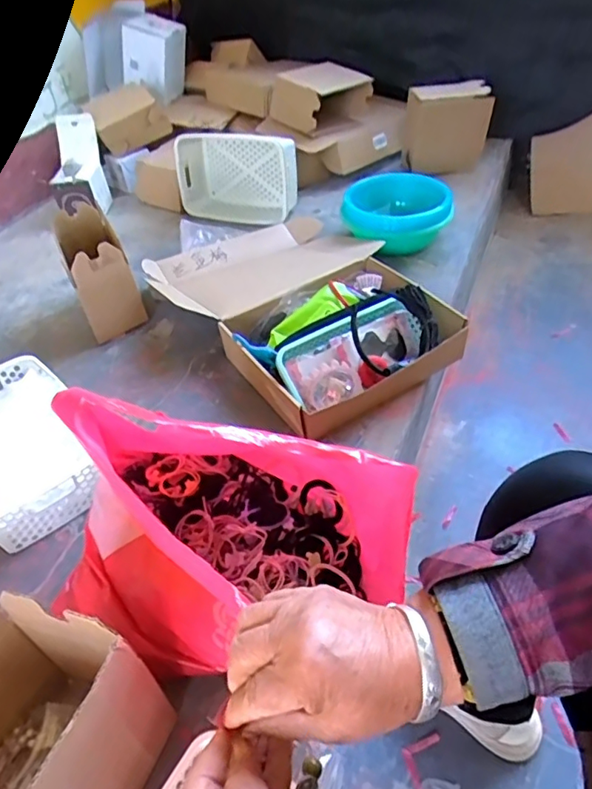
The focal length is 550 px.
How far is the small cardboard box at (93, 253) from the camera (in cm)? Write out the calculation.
Endpoints: (62, 184), (124, 334)
Physical size ≈ 32.6 cm
Apparent size = √((124 − 62)² + (334 − 184)²) = 162 px
Distance from the camera = focal length × physical size / apparent size = 550 × 32.6 / 162 = 110.7 cm
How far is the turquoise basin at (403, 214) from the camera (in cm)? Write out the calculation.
Endpoints: (340, 211), (453, 211)
Physical size ≈ 25.6 cm
Apparent size = 453 − 340 = 113 px
Distance from the camera = focal length × physical size / apparent size = 550 × 25.6 / 113 = 124.6 cm
